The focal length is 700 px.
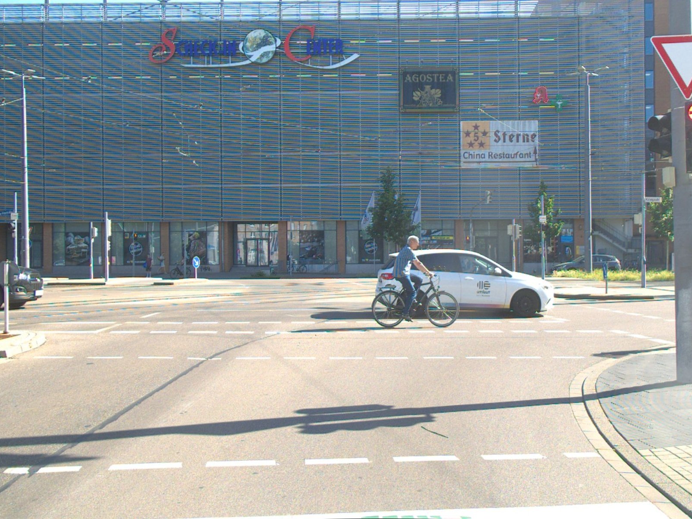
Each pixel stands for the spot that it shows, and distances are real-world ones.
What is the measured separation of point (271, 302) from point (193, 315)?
4262 millimetres

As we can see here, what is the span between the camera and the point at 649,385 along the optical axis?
797cm

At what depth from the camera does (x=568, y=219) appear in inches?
2450

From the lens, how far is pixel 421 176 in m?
62.5

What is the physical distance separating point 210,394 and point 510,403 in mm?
3215

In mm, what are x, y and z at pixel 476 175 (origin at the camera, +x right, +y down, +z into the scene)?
(11744, -7148, 62160)

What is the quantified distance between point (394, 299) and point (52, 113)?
193 ft

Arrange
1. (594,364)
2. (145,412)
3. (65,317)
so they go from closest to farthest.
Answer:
(145,412) < (594,364) < (65,317)

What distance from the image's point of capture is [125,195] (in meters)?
64.3

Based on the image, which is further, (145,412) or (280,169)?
(280,169)

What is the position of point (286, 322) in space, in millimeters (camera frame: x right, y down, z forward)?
(-1264, 1280, 14967)

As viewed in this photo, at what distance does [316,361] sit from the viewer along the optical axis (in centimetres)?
991

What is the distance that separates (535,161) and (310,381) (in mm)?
56805

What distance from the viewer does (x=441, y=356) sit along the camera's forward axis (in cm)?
1055

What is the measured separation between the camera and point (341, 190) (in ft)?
206

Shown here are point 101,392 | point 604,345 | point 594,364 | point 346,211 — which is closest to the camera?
point 101,392

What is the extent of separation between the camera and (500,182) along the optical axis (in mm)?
62032

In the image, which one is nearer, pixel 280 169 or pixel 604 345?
pixel 604 345

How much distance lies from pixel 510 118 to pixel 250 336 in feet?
223

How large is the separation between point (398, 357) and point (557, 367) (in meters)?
2.29

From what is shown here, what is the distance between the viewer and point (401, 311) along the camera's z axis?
14.3m

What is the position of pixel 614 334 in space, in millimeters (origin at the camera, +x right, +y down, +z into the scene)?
(5140, 1372, 13161)

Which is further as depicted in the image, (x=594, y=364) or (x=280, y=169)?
(x=280, y=169)
